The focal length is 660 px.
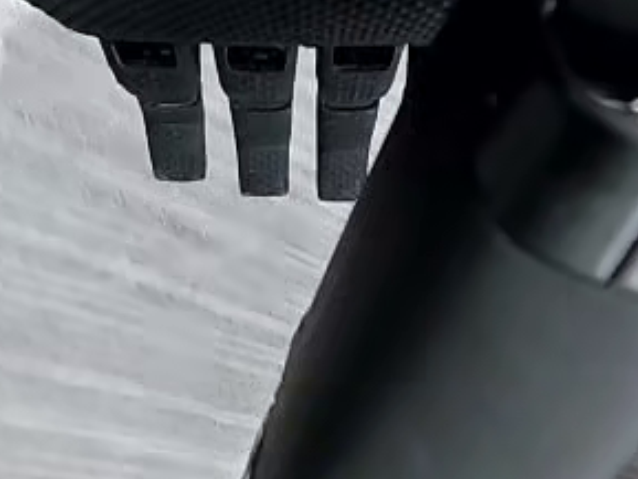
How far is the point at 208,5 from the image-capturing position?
80 millimetres

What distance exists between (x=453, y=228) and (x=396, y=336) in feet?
0.037

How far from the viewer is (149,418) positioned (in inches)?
27.30

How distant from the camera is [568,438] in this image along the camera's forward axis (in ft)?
0.186

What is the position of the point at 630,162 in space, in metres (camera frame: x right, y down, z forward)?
(0.021, -0.005, 0.045)

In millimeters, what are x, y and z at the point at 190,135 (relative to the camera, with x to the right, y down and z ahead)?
(-30, -25, 158)

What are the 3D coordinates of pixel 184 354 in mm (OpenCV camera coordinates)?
(-146, 125, 719)

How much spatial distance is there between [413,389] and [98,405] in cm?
66.3

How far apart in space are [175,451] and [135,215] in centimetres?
25.8

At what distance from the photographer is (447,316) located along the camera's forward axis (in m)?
0.054

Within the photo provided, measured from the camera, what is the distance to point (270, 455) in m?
0.073

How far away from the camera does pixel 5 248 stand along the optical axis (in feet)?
1.981

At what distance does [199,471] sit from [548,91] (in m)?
0.750

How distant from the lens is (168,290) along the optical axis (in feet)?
2.323

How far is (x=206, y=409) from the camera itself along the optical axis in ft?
2.421

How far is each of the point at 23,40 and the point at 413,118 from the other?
0.649m

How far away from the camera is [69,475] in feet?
2.108
